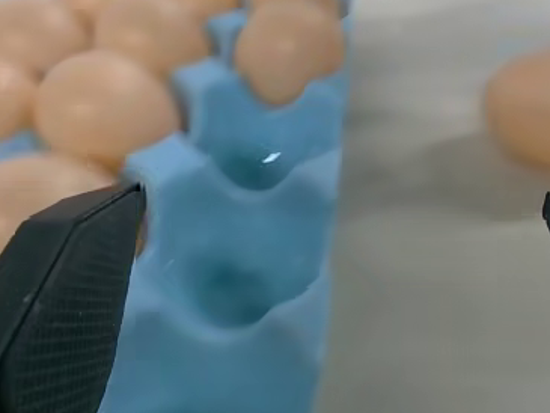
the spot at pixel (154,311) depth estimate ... 5.3 inches.
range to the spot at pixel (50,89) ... 7.2 inches.
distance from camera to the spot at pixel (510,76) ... 7.9 inches.
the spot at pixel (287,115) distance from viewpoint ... 8.1 inches.
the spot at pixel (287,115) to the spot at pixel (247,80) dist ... 0.8 inches.
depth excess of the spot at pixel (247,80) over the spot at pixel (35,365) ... 5.8 inches.
